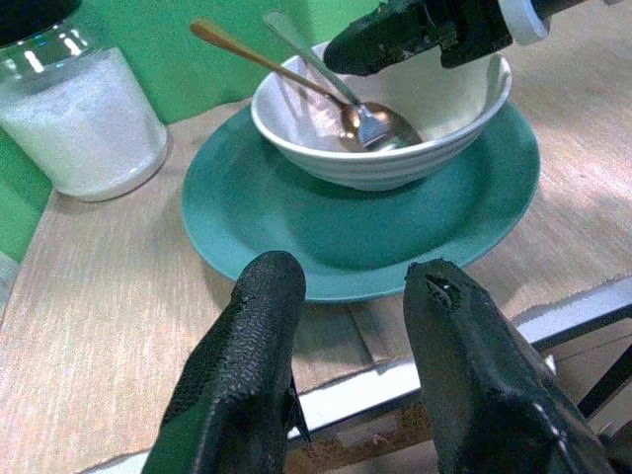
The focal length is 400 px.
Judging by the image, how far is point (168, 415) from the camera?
0.061 meters

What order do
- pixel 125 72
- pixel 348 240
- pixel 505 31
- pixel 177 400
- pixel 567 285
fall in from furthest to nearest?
pixel 125 72 > pixel 348 240 > pixel 567 285 > pixel 505 31 > pixel 177 400

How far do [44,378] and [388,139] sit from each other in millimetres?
261

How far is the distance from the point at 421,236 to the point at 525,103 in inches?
6.42

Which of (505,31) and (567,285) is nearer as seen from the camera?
(505,31)

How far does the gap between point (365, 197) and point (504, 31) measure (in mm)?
124

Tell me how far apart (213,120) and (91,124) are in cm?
12.0

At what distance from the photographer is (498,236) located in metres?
0.196

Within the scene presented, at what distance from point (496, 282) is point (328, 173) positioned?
11.0 centimetres

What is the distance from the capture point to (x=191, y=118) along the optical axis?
410 millimetres

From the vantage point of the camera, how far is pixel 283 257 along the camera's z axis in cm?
9.8

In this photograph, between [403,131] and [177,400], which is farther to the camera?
[403,131]

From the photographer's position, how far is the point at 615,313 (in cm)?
20.3

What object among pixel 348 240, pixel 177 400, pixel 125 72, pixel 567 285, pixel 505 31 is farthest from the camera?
pixel 125 72

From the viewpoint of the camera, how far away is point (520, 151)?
0.760 feet

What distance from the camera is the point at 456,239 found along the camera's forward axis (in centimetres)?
21.3

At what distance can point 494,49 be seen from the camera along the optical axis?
0.606ft

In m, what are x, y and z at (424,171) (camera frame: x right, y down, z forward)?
(0.059, -0.039, 0.227)

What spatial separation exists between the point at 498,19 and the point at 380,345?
16.2 centimetres

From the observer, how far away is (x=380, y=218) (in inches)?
10.05

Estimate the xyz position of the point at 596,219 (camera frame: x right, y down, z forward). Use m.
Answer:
(0.159, -0.012, 0.229)

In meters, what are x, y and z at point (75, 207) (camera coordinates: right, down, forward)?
(-0.207, -0.028, 0.342)

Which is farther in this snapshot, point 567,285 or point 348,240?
point 348,240
